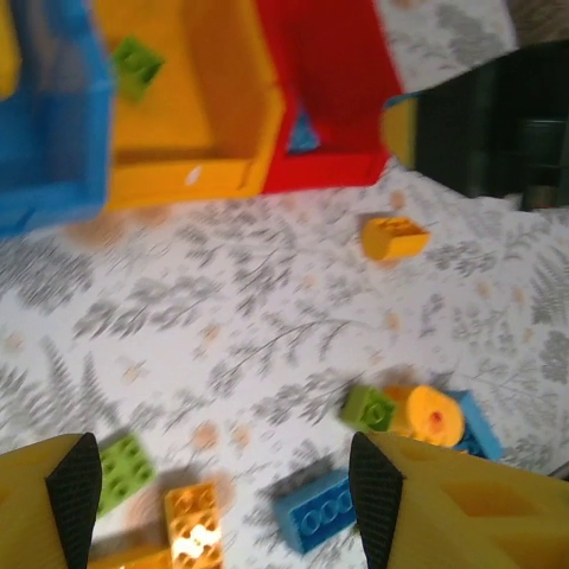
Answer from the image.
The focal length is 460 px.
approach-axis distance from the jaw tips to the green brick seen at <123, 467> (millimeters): 129
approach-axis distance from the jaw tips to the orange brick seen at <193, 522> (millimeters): 117
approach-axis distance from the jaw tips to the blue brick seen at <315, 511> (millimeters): 143
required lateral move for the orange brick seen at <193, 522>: left
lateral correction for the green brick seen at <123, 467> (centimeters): left: 6
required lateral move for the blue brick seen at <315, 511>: right
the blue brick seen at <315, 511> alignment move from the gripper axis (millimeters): right: 65 / down: 201
